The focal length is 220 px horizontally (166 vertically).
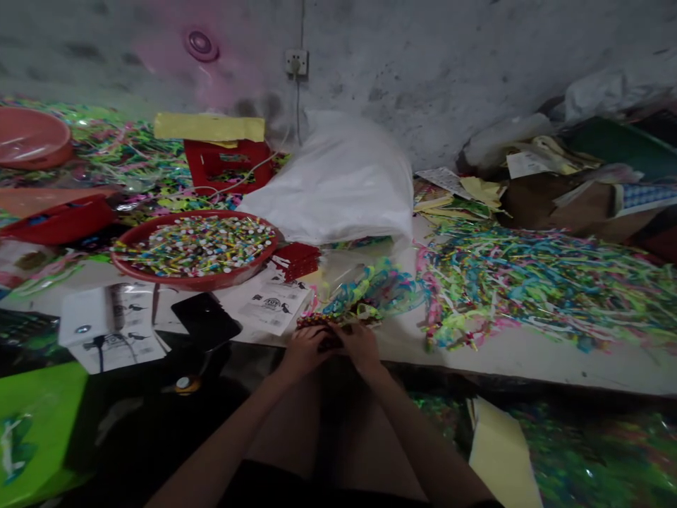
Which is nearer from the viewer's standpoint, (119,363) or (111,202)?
(119,363)

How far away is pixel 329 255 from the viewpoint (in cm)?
69.5

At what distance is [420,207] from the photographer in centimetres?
105.2

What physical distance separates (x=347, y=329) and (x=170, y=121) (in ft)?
2.911

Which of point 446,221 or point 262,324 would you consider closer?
point 262,324

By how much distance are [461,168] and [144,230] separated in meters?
1.432

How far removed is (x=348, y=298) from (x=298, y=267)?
0.652 ft

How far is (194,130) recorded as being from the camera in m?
0.637

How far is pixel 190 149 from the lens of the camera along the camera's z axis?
2.304 ft

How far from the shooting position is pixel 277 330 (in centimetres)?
46.5

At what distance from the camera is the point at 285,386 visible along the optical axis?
1.157 feet

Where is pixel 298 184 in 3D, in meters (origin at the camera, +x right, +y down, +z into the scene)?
(-0.123, -0.277, 0.662)

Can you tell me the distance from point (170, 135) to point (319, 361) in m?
0.868

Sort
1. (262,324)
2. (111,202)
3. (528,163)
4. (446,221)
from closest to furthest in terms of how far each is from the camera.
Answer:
(262,324), (111,202), (528,163), (446,221)

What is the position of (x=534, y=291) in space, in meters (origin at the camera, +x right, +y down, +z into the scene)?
(0.576, 0.146, 0.676)

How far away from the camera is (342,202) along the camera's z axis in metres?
0.685

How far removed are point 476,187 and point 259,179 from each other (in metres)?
0.997

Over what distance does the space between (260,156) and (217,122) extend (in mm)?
163

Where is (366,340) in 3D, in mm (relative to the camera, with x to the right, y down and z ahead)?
(50, 213, 411)

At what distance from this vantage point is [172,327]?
44.9 centimetres

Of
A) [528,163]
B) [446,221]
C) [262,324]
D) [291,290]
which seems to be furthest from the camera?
[446,221]

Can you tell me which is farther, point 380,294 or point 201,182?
point 201,182

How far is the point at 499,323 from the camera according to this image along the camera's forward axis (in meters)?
0.602
